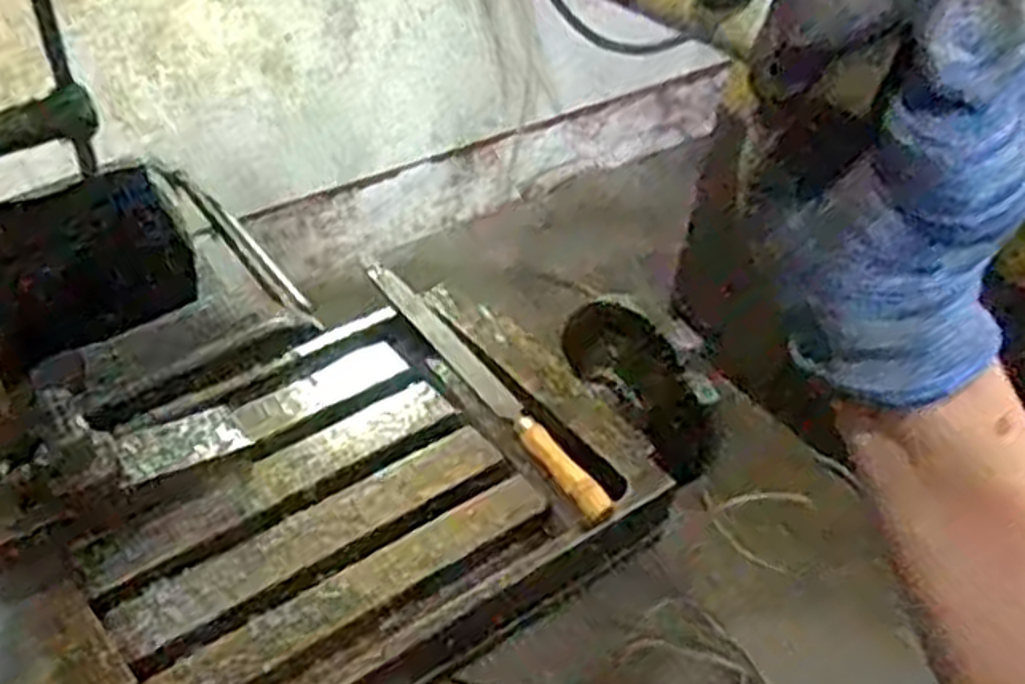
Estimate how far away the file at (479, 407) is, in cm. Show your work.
Edges: (364, 264), (609, 520)
Real span ≈ 23.4 cm
Span in the image = √((609 − 364)² + (520 − 264)²) = 354 px
Focal length ≈ 1030 px
Depth = focal length × real span / span in the image = 1030 × 23.4 / 354 = 68.1 cm
